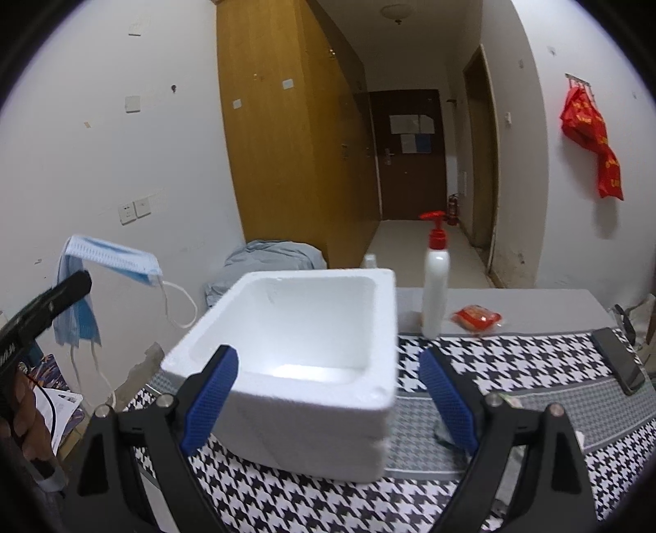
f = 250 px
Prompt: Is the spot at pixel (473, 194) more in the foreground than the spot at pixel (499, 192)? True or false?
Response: False

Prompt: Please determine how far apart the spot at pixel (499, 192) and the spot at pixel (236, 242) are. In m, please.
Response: 2.02 m

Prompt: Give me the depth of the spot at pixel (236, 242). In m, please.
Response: 1.58 m

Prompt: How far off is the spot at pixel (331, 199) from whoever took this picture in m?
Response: 1.58 m

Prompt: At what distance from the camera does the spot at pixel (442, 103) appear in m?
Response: 2.69 m

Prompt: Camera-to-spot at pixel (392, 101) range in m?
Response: 2.93 m

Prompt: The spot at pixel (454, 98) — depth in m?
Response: 2.36 m

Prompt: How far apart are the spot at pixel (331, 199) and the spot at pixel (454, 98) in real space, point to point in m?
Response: 2.60 m

